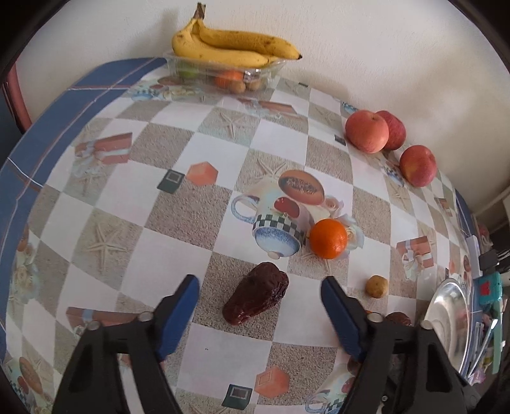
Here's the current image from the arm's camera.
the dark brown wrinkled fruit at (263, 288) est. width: 2.9 cm
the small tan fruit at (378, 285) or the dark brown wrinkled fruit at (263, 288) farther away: the small tan fruit
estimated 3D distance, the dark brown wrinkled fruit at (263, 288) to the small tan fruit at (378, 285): 12.4 cm
